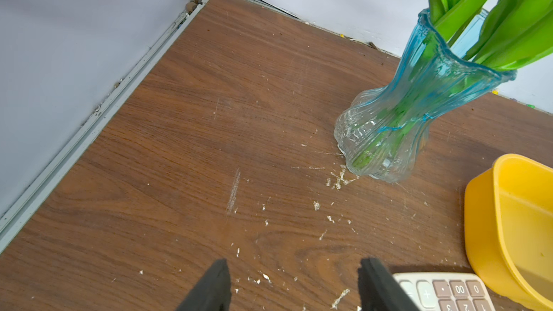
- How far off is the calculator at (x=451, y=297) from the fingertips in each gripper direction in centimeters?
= 17.5 right; 17.8 down; 9.6 forward
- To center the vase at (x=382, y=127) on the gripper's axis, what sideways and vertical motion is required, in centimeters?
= 10.2 right; 2.4 down
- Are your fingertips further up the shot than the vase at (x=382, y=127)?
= No.
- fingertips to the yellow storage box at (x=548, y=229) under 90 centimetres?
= Yes.
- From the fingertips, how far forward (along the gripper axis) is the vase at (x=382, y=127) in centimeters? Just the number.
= 17.8
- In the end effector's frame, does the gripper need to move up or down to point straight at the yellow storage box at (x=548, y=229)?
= down
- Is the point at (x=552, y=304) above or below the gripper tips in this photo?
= Below.
